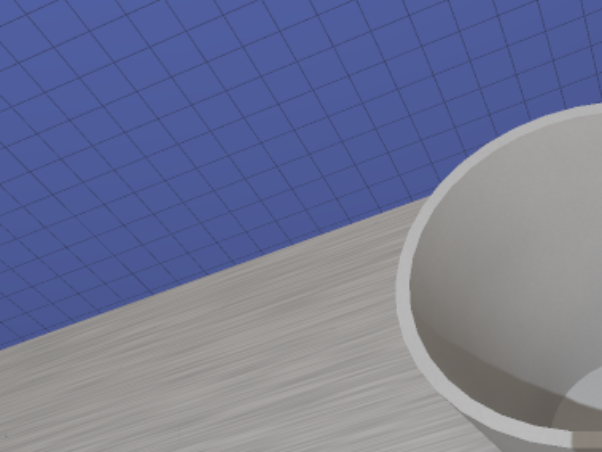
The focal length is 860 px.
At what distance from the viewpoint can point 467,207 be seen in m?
0.189

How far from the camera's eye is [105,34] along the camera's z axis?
627mm

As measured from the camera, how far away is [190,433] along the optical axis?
0.288m

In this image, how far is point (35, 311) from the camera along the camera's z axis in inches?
33.50

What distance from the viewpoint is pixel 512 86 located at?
2.259 feet

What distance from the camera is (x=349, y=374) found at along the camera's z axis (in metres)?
0.275

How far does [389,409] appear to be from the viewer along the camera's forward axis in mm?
261
